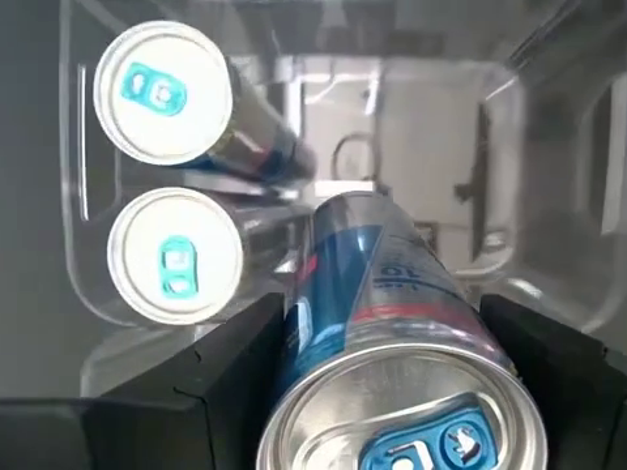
The direct distance between the spot at pixel <378, 308> and the blue can seen at <391, 353> works out to 0.01 meters.
From the lens, the bin seen at <561, 282> is about 0.27 meters away.
The Euclidean distance from the bin seen at <561, 282> to the spot at pixel <71, 325> measures 0.35 meters.
Between the spot at pixel <608, 153> and the blue can seen at <391, 353>, the nearer to the camera turns out to be the blue can seen at <391, 353>.
Measured from the camera, the closer of the spot at pixel <581, 175> and the spot at pixel <71, 325> is the spot at pixel <581, 175>.
The 3D distance between the spot at pixel <581, 175> and the spot at pixel <608, 153> comes to 0.02 meters.
In camera coordinates, the spot at pixel <419, 400> has a depth of 0.07 meters.
